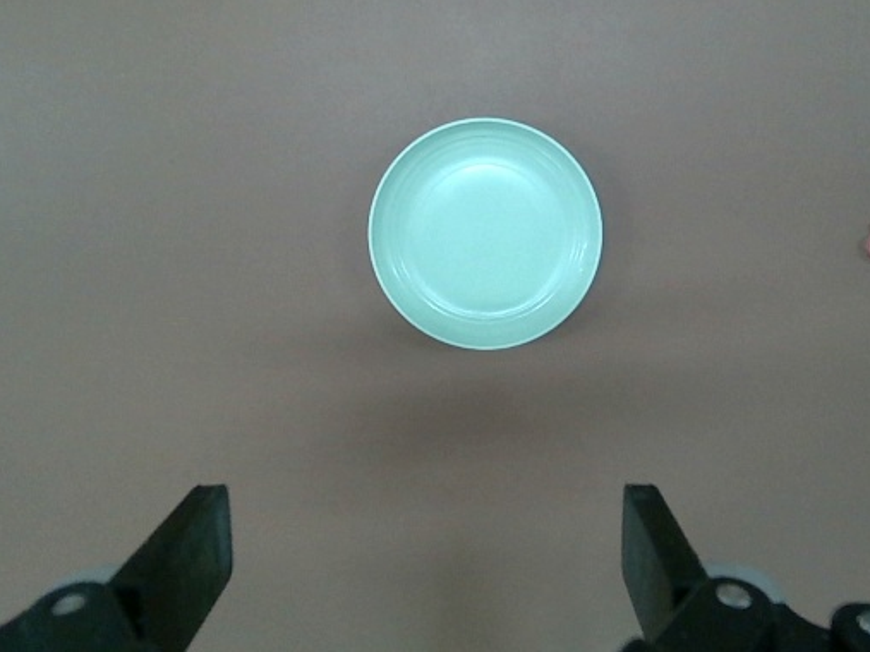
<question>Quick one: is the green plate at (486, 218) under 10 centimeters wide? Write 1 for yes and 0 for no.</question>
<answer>0</answer>
